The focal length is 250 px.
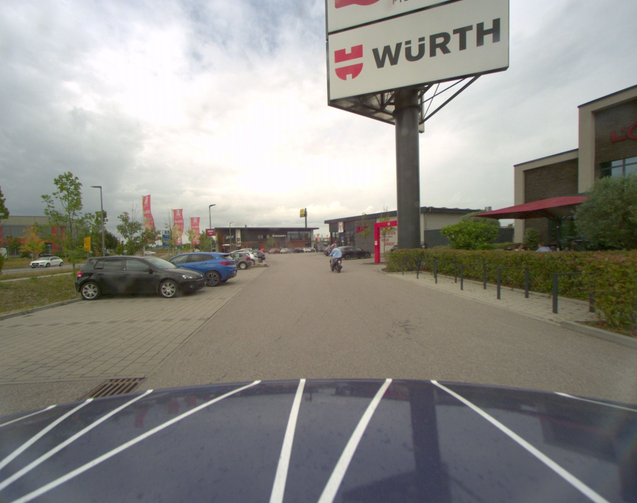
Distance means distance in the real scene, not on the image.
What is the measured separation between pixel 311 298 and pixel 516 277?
6.00m

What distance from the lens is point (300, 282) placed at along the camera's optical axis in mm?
12196

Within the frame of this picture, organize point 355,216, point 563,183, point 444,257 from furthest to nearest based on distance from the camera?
point 355,216, point 563,183, point 444,257

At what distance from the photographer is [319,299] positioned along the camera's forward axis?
319 inches

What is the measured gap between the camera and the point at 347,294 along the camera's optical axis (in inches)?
342

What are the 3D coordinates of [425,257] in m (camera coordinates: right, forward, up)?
(5.19, 12.90, -0.29)

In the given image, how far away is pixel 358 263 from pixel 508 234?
2009 cm

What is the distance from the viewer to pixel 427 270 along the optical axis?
13.1 meters

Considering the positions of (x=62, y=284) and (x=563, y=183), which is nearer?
(x=62, y=284)

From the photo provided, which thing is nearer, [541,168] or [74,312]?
[74,312]

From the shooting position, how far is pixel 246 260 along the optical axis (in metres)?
20.7

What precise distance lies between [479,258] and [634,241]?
3.71 metres

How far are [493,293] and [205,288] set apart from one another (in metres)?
9.73

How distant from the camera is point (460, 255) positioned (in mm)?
10303

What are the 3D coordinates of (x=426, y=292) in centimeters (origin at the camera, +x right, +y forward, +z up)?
(351, 858, -134)

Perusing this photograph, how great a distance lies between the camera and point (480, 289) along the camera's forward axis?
8.74m

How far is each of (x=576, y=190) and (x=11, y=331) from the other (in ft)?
87.8

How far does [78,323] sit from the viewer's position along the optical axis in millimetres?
5825

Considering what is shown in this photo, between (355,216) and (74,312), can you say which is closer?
(74,312)

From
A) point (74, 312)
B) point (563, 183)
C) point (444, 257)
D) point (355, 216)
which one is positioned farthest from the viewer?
point (355, 216)

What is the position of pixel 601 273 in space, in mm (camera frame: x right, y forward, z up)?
(4475, 4350, -347)

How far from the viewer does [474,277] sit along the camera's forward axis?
949cm

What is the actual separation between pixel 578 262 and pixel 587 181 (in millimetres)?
15261
